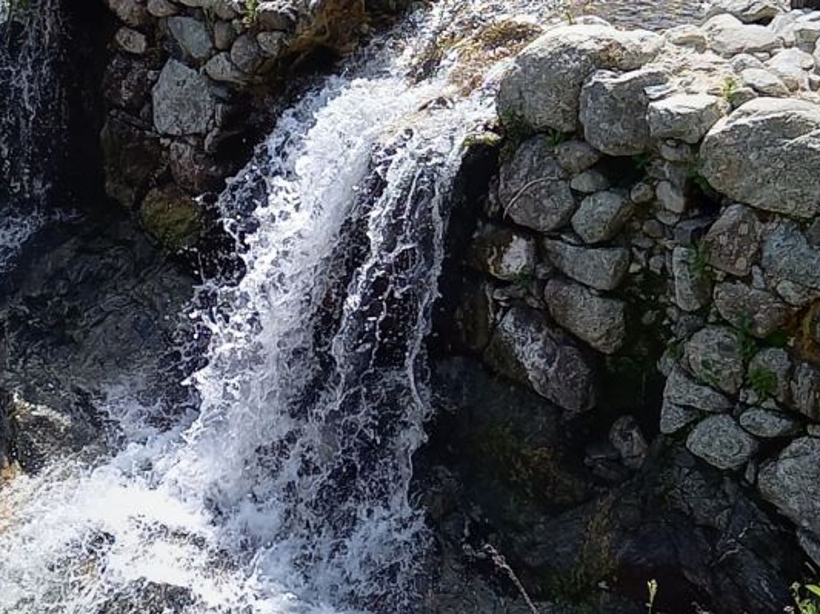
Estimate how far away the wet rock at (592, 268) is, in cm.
493.8
